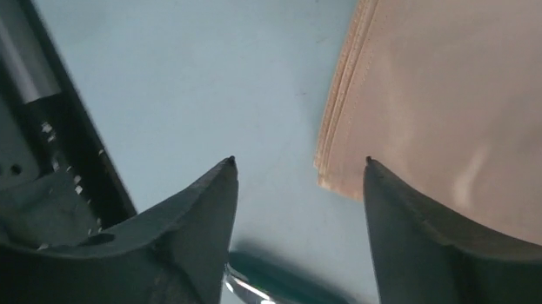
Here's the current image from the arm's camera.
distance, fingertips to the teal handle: 11cm
